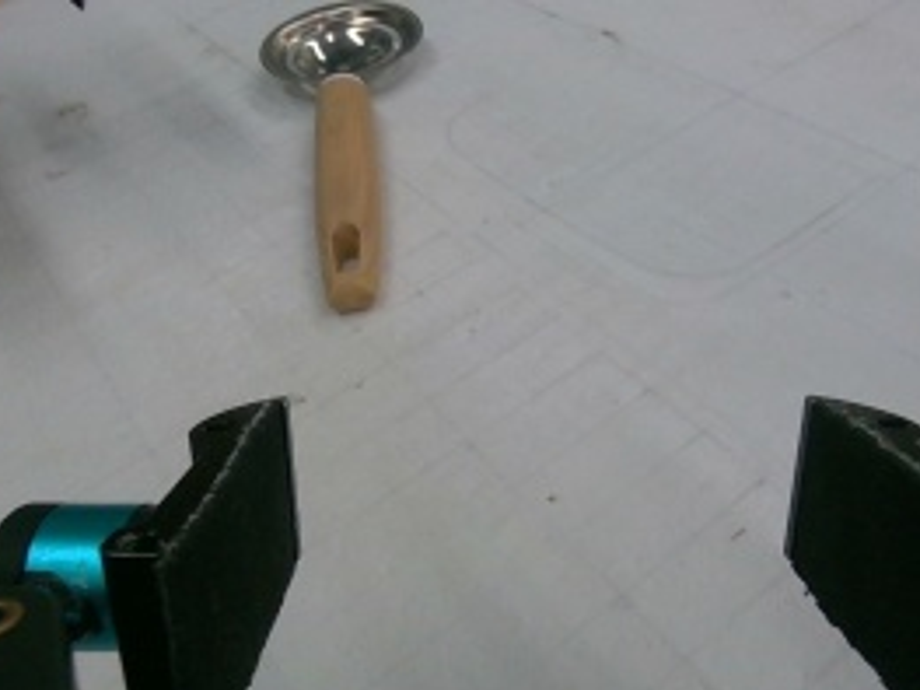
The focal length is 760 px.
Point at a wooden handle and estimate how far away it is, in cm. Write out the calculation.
Location: (348, 218)
Edge pixels: (316, 192), (379, 192)
Size in the image = 379 − 316 = 63 px
Physical size ≈ 2.2 cm
Distance = focal length × physical size / size in the image = 760 × 2.2 / 63 = 26.5 cm
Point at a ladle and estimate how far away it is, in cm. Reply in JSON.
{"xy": [327, 50], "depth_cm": 34.3}
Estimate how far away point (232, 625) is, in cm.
8.1
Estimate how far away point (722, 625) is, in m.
0.165
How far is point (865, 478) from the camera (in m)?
0.088
